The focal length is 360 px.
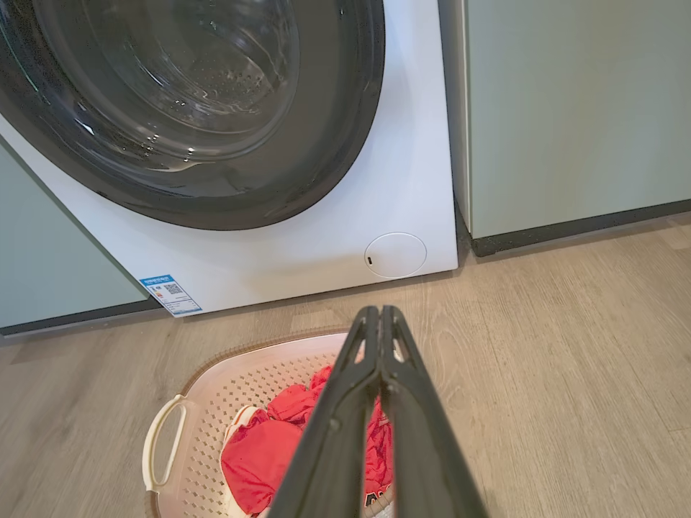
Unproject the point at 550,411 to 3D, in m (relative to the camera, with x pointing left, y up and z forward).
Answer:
(-0.283, -0.212, 0.470)

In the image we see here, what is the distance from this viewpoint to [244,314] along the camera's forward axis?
776 mm

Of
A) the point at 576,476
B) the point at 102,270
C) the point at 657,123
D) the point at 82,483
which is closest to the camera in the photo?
the point at 576,476

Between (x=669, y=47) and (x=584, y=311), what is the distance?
399 mm

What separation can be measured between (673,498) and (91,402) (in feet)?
3.10

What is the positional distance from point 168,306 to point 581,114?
820mm

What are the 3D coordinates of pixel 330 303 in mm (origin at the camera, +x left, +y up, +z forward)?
(33, -91, 728)

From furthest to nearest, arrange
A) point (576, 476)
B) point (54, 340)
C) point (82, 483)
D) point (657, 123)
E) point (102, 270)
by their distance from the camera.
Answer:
point (54, 340)
point (102, 270)
point (82, 483)
point (657, 123)
point (576, 476)

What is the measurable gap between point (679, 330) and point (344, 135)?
579 mm

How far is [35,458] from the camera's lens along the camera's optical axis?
657mm

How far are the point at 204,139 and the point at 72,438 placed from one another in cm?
60.3

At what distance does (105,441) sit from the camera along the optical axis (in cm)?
64.2

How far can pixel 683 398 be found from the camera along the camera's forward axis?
425 millimetres

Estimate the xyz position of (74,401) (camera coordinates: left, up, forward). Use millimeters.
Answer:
(546, -286, 737)

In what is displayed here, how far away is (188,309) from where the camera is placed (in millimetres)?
767

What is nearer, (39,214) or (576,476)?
(576,476)

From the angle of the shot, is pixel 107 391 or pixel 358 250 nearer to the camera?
pixel 358 250

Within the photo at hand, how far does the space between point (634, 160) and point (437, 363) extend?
45.8cm

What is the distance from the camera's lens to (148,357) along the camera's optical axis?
766mm

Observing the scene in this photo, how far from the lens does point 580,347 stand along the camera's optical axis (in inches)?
20.43

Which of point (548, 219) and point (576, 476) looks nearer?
point (576, 476)

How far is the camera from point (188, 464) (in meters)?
0.45

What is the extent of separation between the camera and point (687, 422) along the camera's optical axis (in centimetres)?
40.5
